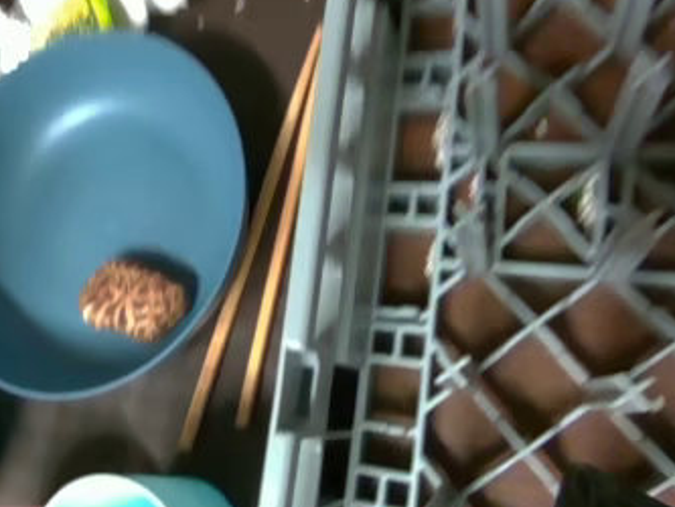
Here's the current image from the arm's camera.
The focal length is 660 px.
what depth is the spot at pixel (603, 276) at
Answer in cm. 30.1 cm
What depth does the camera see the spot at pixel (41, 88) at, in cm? 37.1 cm
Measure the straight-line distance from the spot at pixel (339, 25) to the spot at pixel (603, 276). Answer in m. 0.153 m
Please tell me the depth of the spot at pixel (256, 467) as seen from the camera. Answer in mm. 327 mm
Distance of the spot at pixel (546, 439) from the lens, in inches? 11.2 in
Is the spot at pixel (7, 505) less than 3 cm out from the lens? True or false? False
